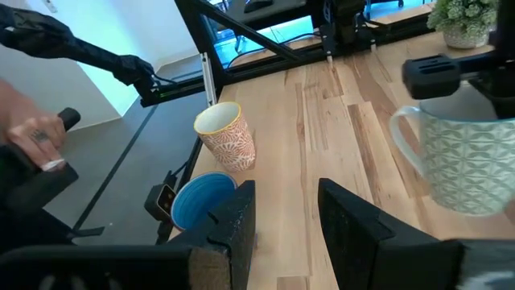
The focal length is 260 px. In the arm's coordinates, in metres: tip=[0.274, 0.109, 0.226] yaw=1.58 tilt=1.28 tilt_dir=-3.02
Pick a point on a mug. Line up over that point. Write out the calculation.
Mug: at (236, 142)
Where the gripper would land: below the picture
Error right in the picture ≈ -0.110 m
Error up in the picture ≈ 0.267 m
Picture right, in the arm's axes = (cos(yaw), sin(yaw)) = (cos(1.58), sin(1.58)) = (-0.009, 1.000)
Picture up, in the arm's axes = (-sin(yaw), cos(yaw)) = (-1.000, -0.009)
Move = error right × picture right + error up × picture up = -0.110 × (-0.009, 1.000) + 0.267 × (-1.000, -0.009) = (-0.266, -0.112) m
Target = tip + move = (0.274, 0.109) + (-0.266, -0.112) = (0.008, -0.003) m
Length of the move = √((-0.266)² + (-0.112)²) = 0.289 m
Lined up before the move (within 0.02 m)? 0.289 ≥ 0.02, so no
